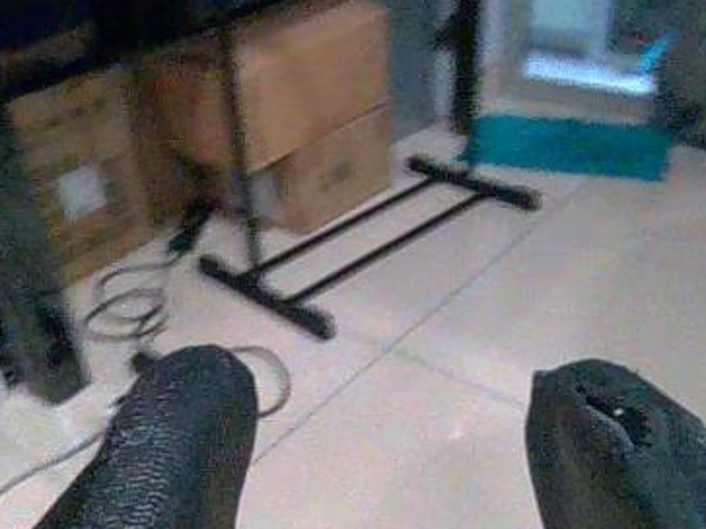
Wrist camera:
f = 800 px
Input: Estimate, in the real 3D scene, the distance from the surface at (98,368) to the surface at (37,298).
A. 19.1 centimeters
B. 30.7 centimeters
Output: A
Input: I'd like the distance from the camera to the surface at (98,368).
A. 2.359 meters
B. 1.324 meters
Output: B
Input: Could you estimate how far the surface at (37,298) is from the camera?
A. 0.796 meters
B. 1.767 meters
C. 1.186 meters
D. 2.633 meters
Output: C
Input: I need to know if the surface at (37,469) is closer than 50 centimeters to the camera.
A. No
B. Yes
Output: A
